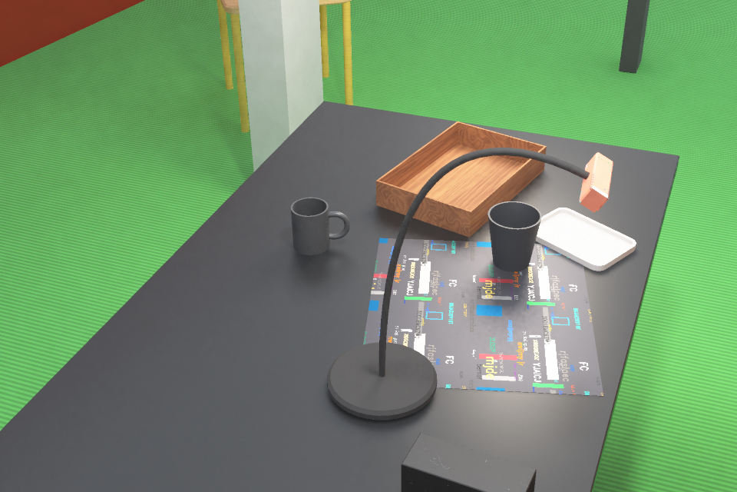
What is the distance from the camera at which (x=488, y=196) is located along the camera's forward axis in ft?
5.852

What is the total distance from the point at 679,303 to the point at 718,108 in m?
1.253

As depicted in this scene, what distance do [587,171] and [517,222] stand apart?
51.0cm

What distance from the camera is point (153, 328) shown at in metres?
1.562

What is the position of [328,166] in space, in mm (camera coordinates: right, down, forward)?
(-81, -161, 1997)

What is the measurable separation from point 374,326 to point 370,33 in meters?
2.897

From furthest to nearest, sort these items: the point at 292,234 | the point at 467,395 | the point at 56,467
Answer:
the point at 292,234 → the point at 467,395 → the point at 56,467

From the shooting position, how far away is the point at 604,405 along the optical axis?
1398 millimetres

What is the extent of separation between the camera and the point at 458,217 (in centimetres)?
176.2

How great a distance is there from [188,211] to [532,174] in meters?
1.425

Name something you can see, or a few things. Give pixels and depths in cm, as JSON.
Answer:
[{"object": "mug", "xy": [314, 225], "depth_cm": 169.7}, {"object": "cup", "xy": [513, 241], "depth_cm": 163.1}]

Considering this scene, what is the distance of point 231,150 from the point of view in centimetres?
338.0

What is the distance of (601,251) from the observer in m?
1.718

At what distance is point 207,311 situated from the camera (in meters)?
1.597

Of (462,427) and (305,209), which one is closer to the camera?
(462,427)

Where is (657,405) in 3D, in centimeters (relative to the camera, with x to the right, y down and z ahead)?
(67.0, 36.9, 229.0)

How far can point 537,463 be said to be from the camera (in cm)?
130.8

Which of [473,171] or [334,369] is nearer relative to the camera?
[334,369]
